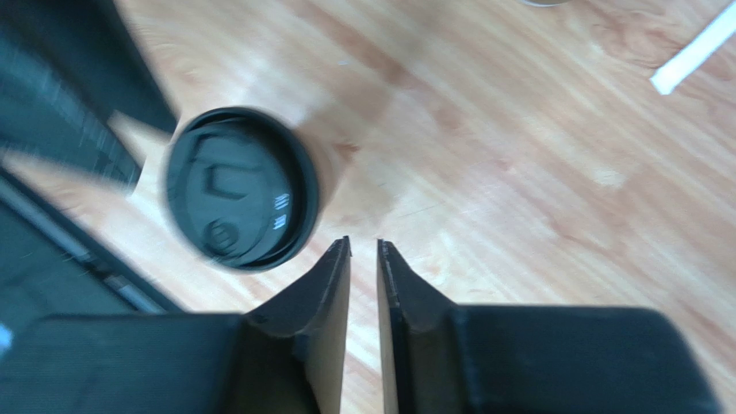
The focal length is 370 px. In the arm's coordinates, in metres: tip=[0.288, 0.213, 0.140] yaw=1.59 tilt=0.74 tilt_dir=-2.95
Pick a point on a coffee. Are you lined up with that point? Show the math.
Coffee: at (237, 198)
Spot straight below the gripper: (392, 201)
Gap right in the picture ~ -0.066 m
Gap up in the picture ~ 0.016 m
Picture right, in the arm's axes = (cos(yaw), sin(yaw)) = (cos(1.59), sin(1.59)) = (-0.019, 1.000)
Picture up, in the arm's axes = (-sin(yaw), cos(yaw)) = (-1.000, -0.019)
Move = gap right * picture right + gap up * picture up = -0.066 * (-0.019, 1.000) + 0.016 * (-1.000, -0.019) = (-0.015, -0.066) m
New position = tip + move = (0.288, 0.213) + (-0.015, -0.066) = (0.273, 0.147) m
Length of the move = sqrt((-0.015)**2 + (-0.066)**2) = 0.068 m
Lined up (within 0.02 m)? 0.068 >= 0.02, so no
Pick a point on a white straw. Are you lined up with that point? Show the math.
White straw: at (696, 52)
Spot straight below the gripper: (392, 201)
Gap right in the picture ~ 0.181 m
Gap up in the picture ~ 0.094 m
Picture right, in the arm's axes = (cos(yaw), sin(yaw)) = (cos(1.59), sin(1.59)) = (-0.019, 1.000)
Picture up, in the arm's axes = (-sin(yaw), cos(yaw)) = (-1.000, -0.019)
Move = gap right * picture right + gap up * picture up = 0.181 * (-0.019, 1.000) + 0.094 * (-1.000, -0.019) = (-0.097, 0.179) m
New position = tip + move = (0.288, 0.213) + (-0.097, 0.179) = (0.191, 0.392) m
Length of the move = sqrt((-0.097)**2 + 0.179**2) = 0.204 m
Lined up (within 0.02 m)? 0.204 >= 0.02, so no
